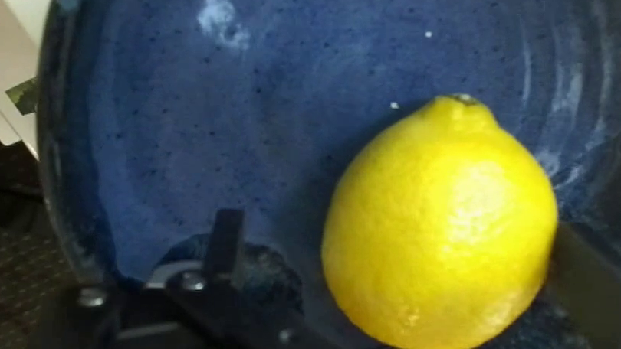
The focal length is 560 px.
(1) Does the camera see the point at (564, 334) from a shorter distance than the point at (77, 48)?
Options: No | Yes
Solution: No
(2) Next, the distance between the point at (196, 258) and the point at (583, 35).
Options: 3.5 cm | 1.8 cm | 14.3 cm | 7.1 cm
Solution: 14.3 cm
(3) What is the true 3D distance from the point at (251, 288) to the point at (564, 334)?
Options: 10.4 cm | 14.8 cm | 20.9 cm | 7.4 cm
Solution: 10.4 cm
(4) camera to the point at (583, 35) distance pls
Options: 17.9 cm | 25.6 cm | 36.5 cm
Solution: 17.9 cm
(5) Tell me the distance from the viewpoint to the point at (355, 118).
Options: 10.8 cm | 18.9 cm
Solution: 18.9 cm
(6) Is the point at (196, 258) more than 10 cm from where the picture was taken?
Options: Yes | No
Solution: Yes
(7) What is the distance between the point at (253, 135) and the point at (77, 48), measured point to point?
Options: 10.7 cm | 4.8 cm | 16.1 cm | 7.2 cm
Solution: 7.2 cm
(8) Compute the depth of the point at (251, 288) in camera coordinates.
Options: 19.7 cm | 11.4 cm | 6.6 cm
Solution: 19.7 cm
